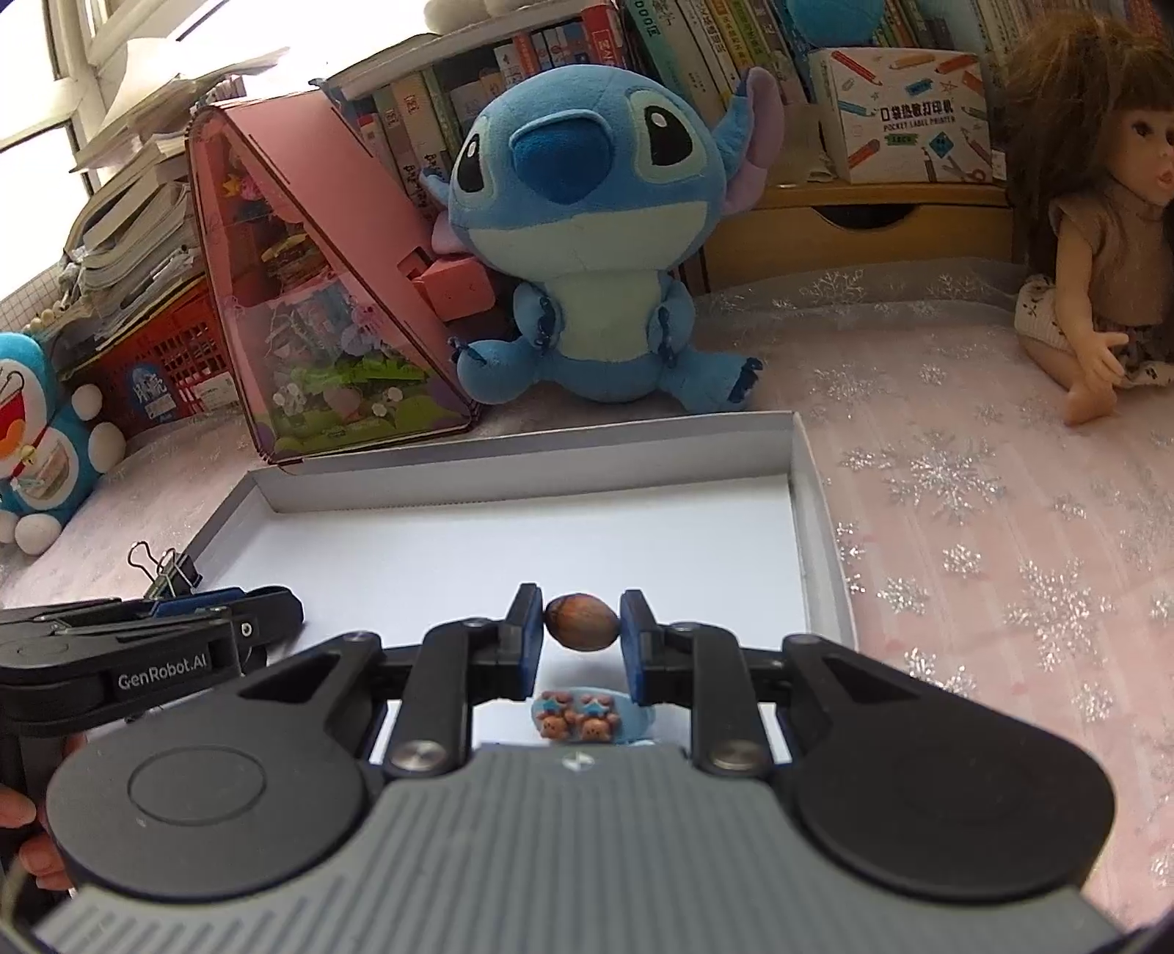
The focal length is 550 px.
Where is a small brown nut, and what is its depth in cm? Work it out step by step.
Pixel: (580, 621)
Opposite edges: (582, 593), (582, 652)
Size in pixels = 652 - 593 = 59 px
Actual size ~ 1.6 cm
Distance from the camera = focal length * actual size / size in pixels = 550 * 1.6 / 59 = 14.9 cm
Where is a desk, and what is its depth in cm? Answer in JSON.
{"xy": [991, 514], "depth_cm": 17.4}
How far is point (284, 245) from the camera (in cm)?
27.8
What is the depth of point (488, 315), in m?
0.315
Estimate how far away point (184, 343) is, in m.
0.412
